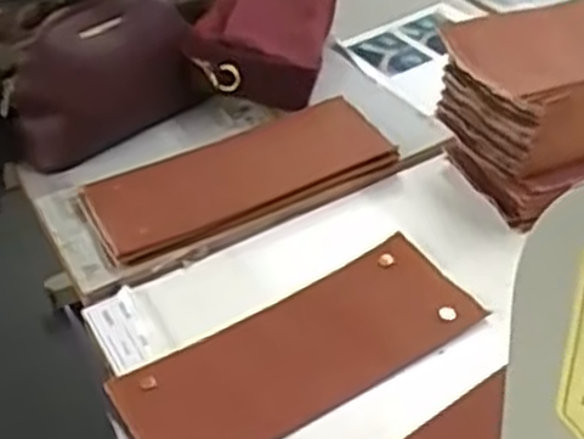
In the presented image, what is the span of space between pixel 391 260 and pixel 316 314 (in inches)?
2.86

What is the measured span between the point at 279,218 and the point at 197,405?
199 millimetres

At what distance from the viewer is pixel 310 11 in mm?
872

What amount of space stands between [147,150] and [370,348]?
12.00 inches

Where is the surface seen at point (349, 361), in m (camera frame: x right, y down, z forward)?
(0.039, 0.098, 0.614)

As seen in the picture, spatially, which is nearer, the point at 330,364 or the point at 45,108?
the point at 330,364

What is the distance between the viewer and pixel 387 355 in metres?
0.611

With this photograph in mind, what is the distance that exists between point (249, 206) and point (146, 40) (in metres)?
0.192

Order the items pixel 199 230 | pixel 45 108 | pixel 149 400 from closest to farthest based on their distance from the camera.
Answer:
1. pixel 149 400
2. pixel 199 230
3. pixel 45 108

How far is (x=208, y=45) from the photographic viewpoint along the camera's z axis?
82.1 centimetres

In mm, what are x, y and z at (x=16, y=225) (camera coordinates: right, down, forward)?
(-556, 13, 1815)

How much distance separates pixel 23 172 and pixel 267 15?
265 mm

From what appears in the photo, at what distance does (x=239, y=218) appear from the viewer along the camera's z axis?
72.8cm

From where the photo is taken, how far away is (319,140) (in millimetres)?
774

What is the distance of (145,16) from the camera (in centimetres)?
80.4

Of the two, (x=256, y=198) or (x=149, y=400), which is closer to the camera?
(x=149, y=400)

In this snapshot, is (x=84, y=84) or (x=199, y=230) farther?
(x=84, y=84)

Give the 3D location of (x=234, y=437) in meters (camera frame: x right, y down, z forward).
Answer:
(-0.037, 0.139, 0.570)

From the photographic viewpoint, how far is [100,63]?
2.632 feet

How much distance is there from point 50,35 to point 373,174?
0.970 ft

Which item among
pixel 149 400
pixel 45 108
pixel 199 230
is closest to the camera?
pixel 149 400

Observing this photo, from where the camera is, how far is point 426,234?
767 millimetres

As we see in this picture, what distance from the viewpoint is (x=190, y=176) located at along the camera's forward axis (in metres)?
0.765
